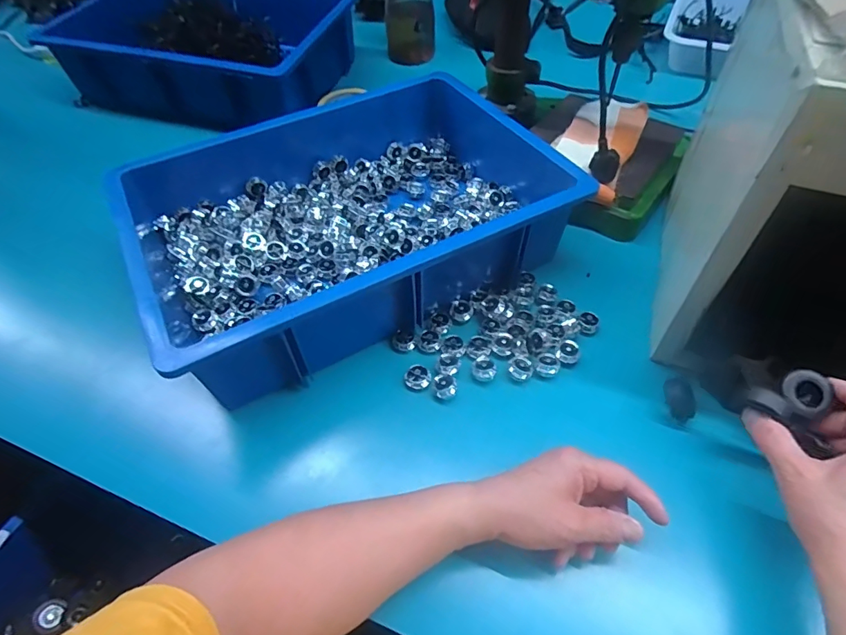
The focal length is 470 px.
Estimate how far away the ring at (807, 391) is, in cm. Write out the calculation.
Opposite edges: (781, 394), (834, 394)
Actual span ≈ 4.1 cm
Apparent span = 834 - 781 = 53 px
Depth = focal length × actual span / apparent span = 470 × 4.1 / 53 = 36.4 cm
